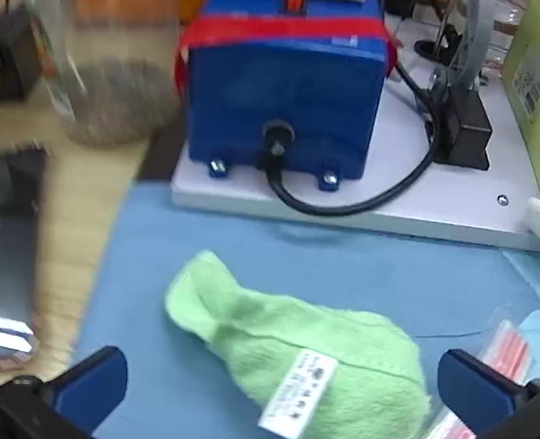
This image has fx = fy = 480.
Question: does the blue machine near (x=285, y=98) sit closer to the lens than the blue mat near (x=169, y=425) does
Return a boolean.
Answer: false

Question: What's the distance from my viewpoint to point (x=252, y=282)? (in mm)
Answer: 239mm, roughly.

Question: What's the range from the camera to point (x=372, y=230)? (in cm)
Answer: About 26cm.

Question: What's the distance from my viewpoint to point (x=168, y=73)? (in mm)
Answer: About 291mm from the camera.

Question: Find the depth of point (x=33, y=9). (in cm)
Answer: It's about 23cm away.

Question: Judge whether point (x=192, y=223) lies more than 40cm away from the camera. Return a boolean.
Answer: false

